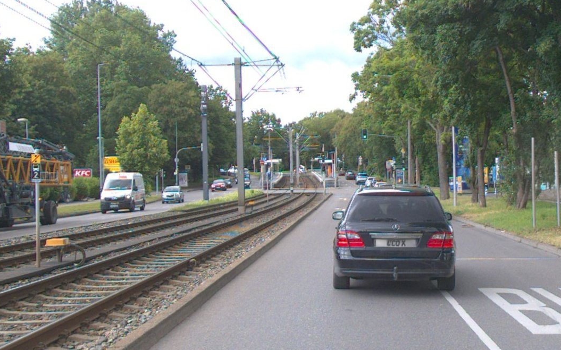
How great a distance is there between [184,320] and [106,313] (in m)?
0.86

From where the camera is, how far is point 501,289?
12.5 m

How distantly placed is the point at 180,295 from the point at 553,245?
37.1ft

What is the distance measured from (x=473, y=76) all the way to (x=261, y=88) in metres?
11.3

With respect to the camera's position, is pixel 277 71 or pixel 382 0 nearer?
pixel 277 71

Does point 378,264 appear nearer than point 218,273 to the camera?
Yes

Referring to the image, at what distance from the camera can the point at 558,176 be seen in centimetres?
2382

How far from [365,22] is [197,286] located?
43183 mm

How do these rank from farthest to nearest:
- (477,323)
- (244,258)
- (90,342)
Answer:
(244,258)
(477,323)
(90,342)

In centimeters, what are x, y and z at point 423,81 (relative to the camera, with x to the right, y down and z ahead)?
(654, -409, 3900)

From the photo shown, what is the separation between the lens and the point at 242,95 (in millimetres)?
43589

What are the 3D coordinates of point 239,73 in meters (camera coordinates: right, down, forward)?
(-2.05, -4.84, 43.49)

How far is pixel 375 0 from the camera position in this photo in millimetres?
58778

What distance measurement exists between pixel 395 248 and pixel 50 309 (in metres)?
4.42

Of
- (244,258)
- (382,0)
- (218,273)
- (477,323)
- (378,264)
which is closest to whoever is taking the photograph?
(477,323)

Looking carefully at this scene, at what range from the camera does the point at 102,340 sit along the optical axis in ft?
26.9

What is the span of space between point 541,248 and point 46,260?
11.2m

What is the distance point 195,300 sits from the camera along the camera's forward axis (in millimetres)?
10415

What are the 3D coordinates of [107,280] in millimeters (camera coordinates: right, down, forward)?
(-2773, 1619, 14232)

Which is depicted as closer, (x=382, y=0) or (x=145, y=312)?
(x=145, y=312)

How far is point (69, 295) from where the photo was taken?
12.4 meters

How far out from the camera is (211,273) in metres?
14.2

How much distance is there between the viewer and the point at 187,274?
1430cm
